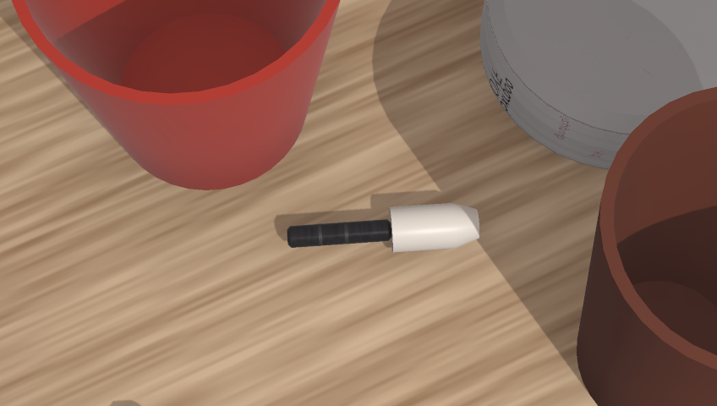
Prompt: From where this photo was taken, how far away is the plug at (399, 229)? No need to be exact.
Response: 42 centimeters.

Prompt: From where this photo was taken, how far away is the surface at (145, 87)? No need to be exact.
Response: 45 centimeters.

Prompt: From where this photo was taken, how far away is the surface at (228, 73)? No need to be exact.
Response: 45 centimeters.

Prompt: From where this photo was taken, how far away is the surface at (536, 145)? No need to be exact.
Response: 45 centimeters.

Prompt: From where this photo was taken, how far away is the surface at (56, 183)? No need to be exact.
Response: 44 centimeters.

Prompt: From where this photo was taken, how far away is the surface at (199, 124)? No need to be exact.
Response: 37 centimeters.

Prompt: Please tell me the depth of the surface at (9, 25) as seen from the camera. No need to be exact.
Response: 46 centimeters.

